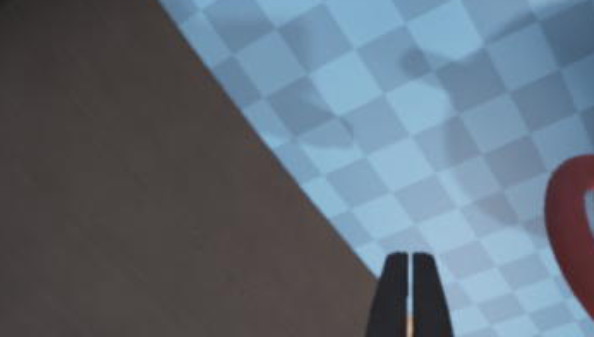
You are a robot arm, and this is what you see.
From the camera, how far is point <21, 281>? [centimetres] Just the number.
39.0
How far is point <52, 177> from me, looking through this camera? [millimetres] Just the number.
452
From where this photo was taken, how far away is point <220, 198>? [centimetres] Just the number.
64.1
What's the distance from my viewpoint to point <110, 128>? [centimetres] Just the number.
53.3
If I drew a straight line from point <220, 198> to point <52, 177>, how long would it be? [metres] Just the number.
0.229
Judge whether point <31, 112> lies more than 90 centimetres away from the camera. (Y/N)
N.
